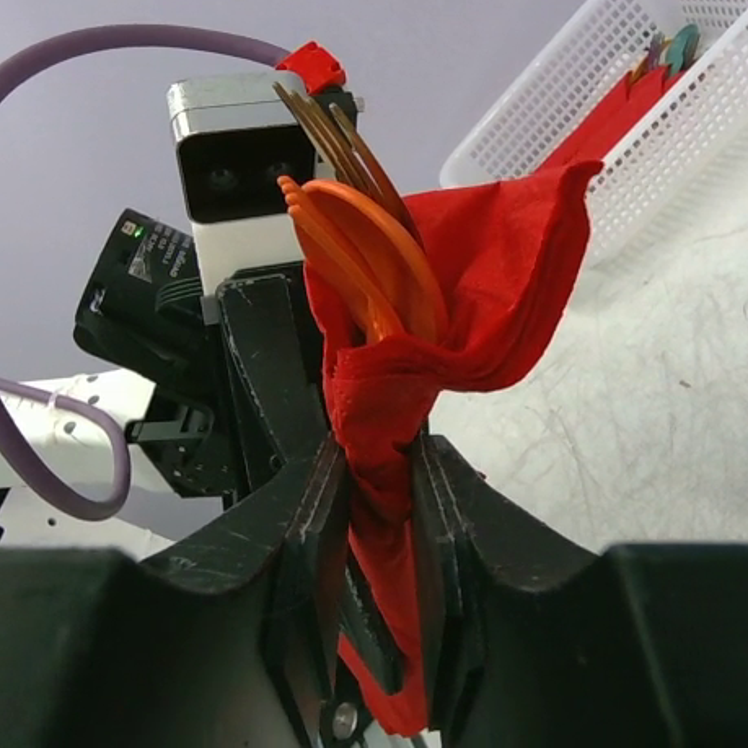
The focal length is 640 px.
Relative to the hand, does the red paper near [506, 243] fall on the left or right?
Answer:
right
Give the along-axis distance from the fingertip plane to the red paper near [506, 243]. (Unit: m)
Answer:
0.008
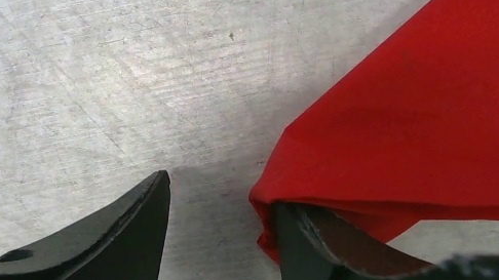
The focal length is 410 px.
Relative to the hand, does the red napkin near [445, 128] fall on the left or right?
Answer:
right
